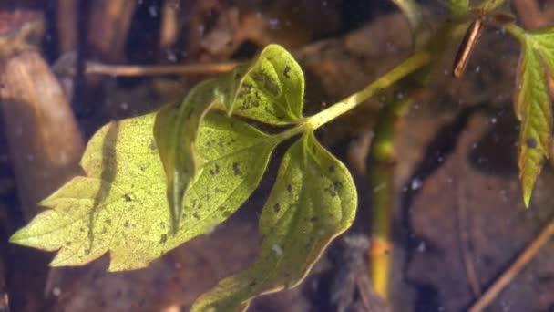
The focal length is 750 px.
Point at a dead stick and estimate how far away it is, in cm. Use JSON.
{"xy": [158, 69], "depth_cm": 13.5}
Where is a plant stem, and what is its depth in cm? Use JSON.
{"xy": [384, 192], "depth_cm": 12.5}
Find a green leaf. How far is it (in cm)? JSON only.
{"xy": [141, 195], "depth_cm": 9.5}
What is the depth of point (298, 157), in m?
0.10
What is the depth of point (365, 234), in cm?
12.7
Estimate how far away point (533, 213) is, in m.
0.12
